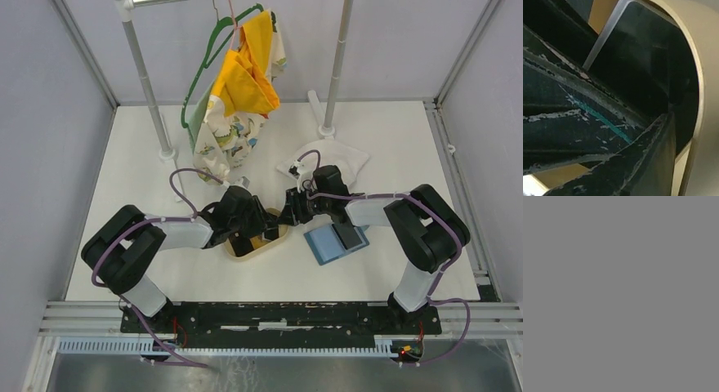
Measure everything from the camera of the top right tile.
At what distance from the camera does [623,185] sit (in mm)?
81

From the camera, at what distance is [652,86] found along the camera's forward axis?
0.156m

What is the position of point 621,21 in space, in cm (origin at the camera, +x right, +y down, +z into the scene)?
(0.0, -2.9, 14.6)

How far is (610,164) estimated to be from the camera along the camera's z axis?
9.7cm

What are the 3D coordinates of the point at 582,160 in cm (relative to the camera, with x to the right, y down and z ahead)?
(-1.4, 2.4, 15.5)

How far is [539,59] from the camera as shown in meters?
0.129

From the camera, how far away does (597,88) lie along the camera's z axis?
14.1 cm

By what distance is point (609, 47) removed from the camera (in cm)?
15.3

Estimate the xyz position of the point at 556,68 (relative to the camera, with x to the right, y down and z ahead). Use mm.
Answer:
(-20, -10, 132)

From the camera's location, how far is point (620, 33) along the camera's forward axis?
0.148 meters

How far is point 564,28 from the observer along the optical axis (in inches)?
6.22

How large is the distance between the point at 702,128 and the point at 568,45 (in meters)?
0.070

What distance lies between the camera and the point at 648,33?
14.5cm

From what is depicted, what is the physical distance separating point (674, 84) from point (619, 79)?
2.3 centimetres

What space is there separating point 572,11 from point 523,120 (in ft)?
0.163
